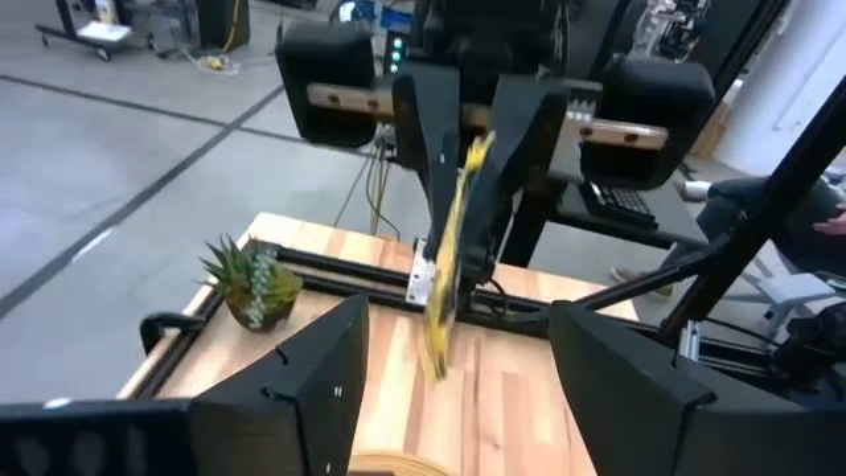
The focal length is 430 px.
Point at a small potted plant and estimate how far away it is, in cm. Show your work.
Pixel: (259, 286)
Endpoints: (206, 243), (287, 316)
Span in the image = √((287 − 206)² + (316 − 243)²) = 109 px
True span ≈ 15.1 cm
Depth = focal length × true span / span in the image = 430 × 15.1 / 109 = 59.6 cm
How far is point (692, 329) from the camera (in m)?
0.67
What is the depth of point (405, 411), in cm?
57.7
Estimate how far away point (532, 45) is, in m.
0.19
